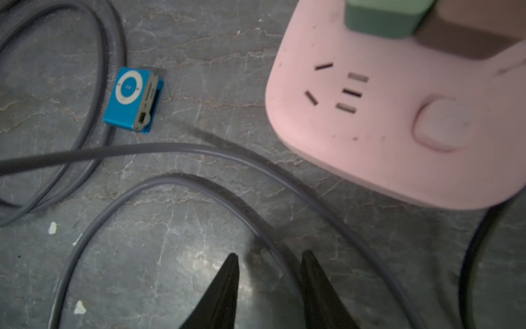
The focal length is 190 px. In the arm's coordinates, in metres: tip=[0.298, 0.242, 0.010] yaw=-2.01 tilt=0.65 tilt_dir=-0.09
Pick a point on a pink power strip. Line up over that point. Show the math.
Pink power strip: at (399, 136)
Going straight down, the gripper lands at: (269, 263)
Gap right in the picture ≈ 0.055 m
Gap up in the picture ≈ 0.055 m
Picture right, in the arm's axes = (cos(yaw), sin(yaw)) = (cos(-2.01), sin(-2.01)) = (-0.425, -0.905)
Picture up, in the arm's axes = (-sin(yaw), cos(yaw)) = (0.905, -0.425)
Move = gap right × picture right + gap up × picture up = 0.055 × (-0.425, -0.905) + 0.055 × (0.905, -0.425) = (0.026, -0.073) m
Target = tip + move = (0.298, 0.242) + (0.026, -0.073) = (0.324, 0.169) m
Distance to move = √(0.026² + (-0.073)²) = 0.077 m
Lined up before moving (within 0.02 m)? 0.077 ≥ 0.02, so no
